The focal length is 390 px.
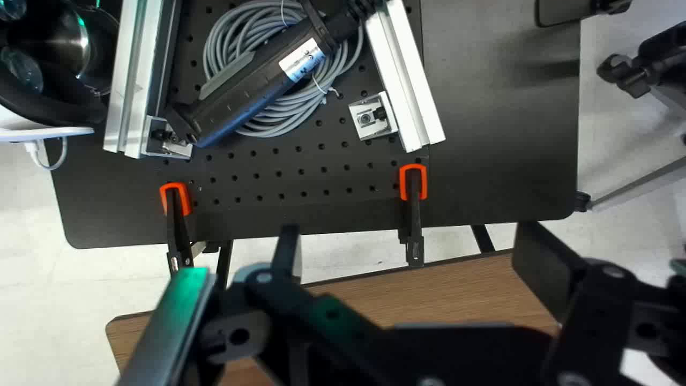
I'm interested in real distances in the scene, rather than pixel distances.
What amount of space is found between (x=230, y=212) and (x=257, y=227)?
42 mm

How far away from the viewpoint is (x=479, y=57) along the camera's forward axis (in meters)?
0.468

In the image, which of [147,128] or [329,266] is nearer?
[147,128]

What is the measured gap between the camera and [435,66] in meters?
0.473

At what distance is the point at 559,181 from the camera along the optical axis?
49.1 centimetres

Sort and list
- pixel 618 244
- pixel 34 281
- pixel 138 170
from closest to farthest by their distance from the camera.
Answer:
pixel 138 170
pixel 618 244
pixel 34 281

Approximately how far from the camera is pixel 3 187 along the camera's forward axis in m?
1.369

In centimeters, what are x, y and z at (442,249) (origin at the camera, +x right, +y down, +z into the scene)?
(31.1, 17.4, 125.2)

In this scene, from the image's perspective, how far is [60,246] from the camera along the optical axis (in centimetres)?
140.1

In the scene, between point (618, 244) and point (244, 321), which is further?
point (618, 244)

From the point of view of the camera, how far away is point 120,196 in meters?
0.543

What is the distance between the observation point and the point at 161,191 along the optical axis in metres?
0.521

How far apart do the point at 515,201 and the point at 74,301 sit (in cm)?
157.0

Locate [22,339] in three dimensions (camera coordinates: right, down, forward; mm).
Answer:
(-1210, 544, 1477)

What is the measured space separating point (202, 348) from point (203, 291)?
0.048 feet

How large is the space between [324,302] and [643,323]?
0.093m

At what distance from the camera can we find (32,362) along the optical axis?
1.493m

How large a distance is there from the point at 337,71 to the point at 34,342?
5.548ft

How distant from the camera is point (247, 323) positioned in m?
0.112

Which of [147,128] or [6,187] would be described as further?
[6,187]

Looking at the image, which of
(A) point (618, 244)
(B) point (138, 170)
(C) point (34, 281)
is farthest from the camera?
(C) point (34, 281)

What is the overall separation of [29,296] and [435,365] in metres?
1.837

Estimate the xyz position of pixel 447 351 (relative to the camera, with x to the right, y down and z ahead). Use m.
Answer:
(0.022, 0.034, 0.085)
